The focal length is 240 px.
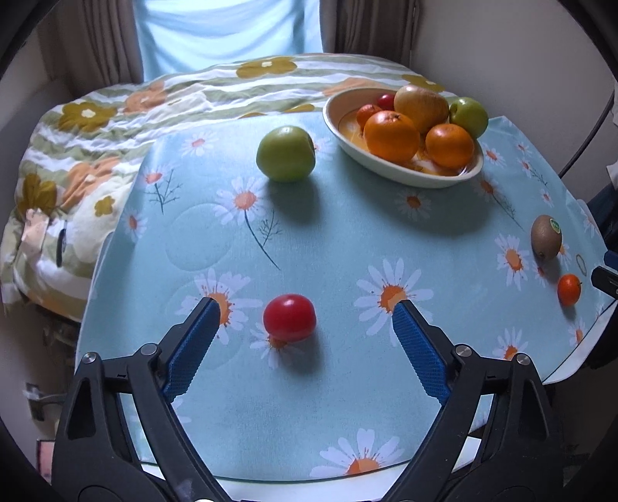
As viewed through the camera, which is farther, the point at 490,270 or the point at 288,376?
the point at 490,270

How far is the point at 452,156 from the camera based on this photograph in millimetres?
208

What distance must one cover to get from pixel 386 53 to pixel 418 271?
1.553 m

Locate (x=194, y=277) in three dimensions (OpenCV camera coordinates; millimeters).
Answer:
(-91, 33, 174)

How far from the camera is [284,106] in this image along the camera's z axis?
2.168ft

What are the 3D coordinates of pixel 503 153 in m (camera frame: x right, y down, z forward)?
(0.331, -0.140, 0.283)

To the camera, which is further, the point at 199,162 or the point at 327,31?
the point at 327,31

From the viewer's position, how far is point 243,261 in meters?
0.183

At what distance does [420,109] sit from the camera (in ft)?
0.750

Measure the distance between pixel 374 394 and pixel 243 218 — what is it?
17.5cm

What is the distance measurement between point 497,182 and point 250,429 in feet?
1.241

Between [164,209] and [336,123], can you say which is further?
[336,123]

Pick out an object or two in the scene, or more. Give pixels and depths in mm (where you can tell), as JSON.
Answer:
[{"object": "daisy-print tablecloth", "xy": [348, 386], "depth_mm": 132}, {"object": "flowered quilt", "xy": [97, 155]}, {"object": "small red tomato", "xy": [290, 317], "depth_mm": 136}]

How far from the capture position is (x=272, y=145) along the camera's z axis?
19.1 centimetres

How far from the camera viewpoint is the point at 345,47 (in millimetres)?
1107

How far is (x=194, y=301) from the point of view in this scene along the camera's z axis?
16.4 cm

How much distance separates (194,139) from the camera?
27.4 centimetres

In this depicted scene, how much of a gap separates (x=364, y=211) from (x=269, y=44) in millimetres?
1467
